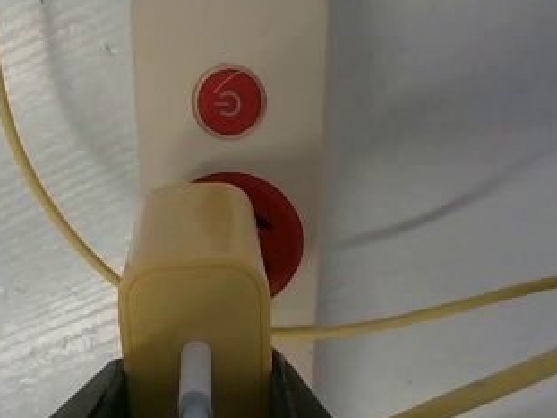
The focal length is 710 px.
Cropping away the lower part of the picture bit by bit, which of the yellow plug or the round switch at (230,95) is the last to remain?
the round switch

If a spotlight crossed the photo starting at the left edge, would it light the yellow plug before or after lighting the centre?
before

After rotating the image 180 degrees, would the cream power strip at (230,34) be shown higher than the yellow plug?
no

